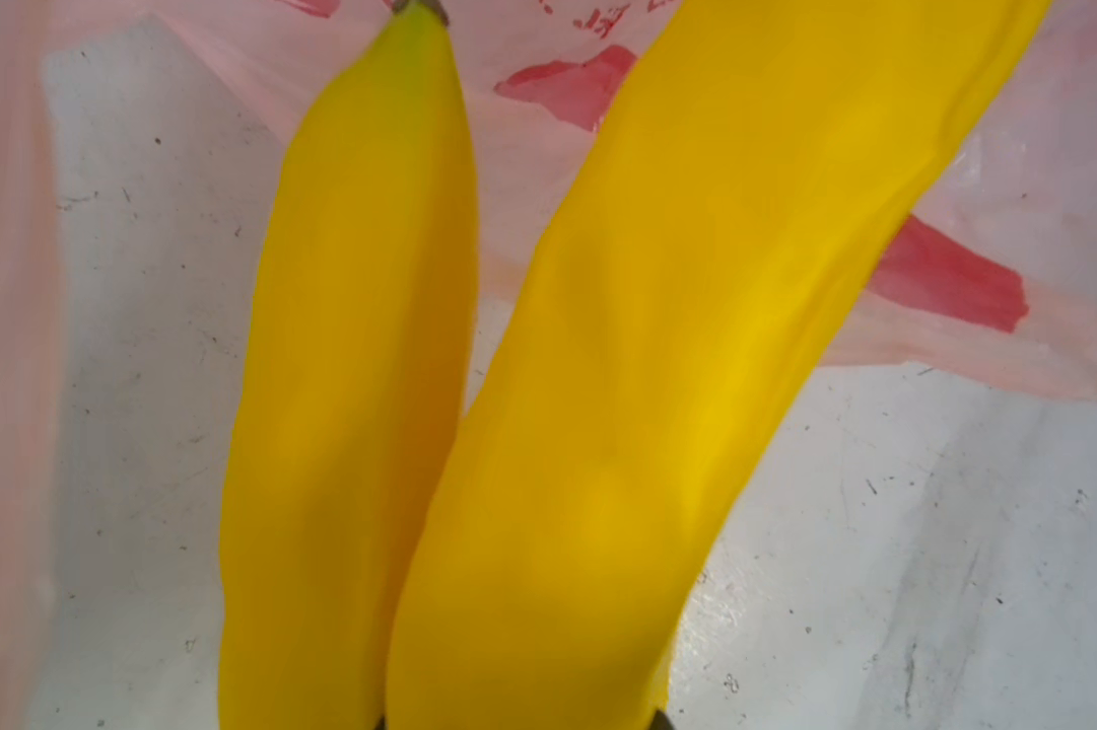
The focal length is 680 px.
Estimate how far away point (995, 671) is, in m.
0.208
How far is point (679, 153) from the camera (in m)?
0.063
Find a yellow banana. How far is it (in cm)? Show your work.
Pixel: (818, 78)
Edge pixels: (545, 234), (817, 359)
Apparent size = √((817 − 545)² + (359 − 234)²) = 299 px
Actual size ≈ 2.9 cm
Distance = focal length × actual size / apparent size = 680 × 2.9 / 299 = 6.6 cm
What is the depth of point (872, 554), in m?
0.202
